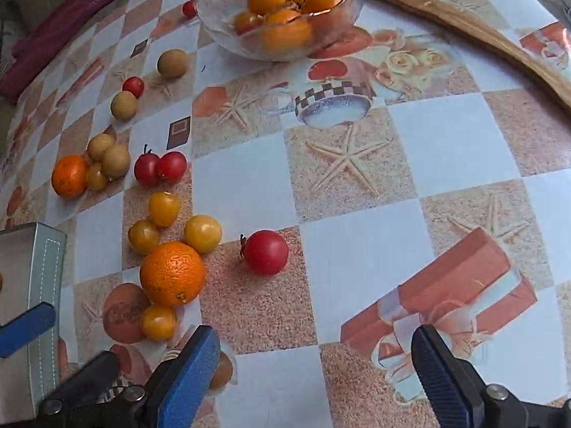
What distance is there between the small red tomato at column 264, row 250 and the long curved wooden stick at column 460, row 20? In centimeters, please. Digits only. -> 21
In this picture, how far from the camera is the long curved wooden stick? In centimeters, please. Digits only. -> 16
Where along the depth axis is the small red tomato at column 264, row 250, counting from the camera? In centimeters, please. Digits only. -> 15
